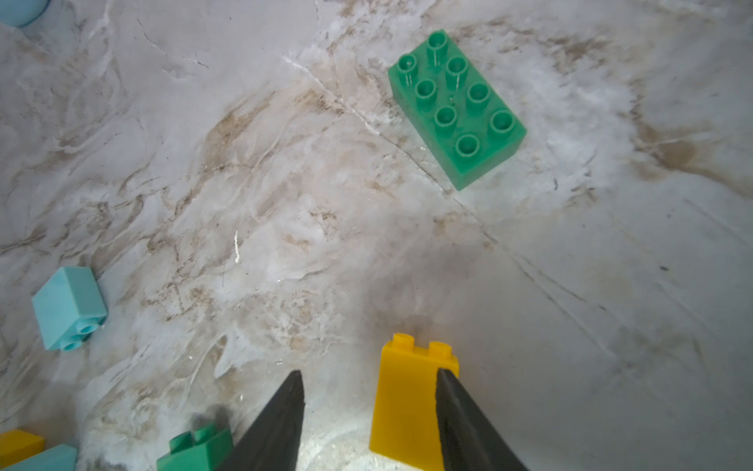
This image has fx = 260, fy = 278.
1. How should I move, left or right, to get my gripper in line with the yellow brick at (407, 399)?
right
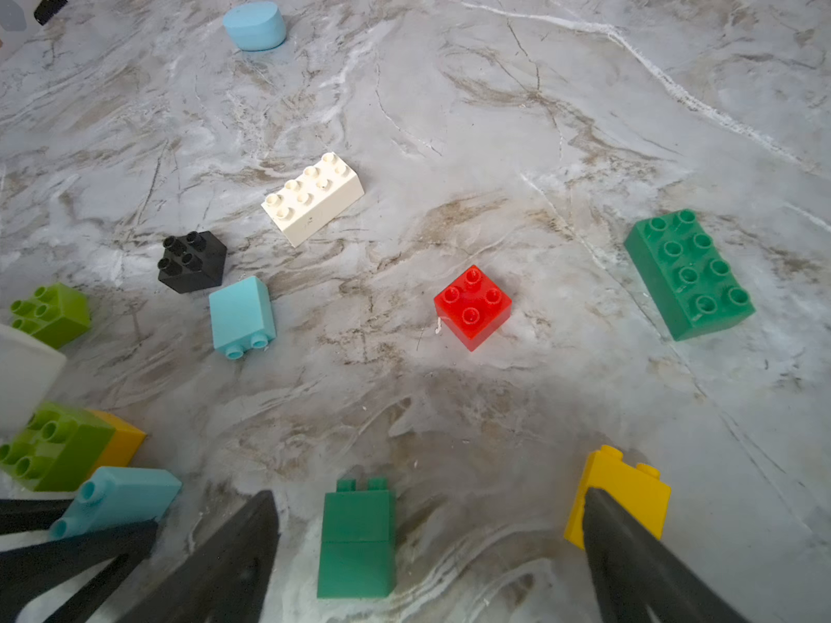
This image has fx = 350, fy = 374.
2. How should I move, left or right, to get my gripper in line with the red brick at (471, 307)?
right
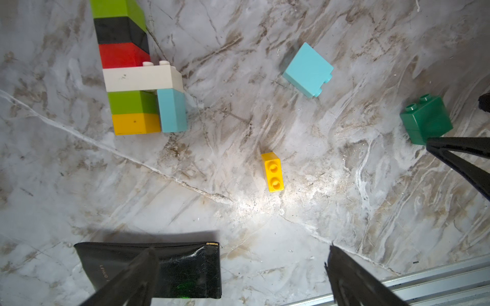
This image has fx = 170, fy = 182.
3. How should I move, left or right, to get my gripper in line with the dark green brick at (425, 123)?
right
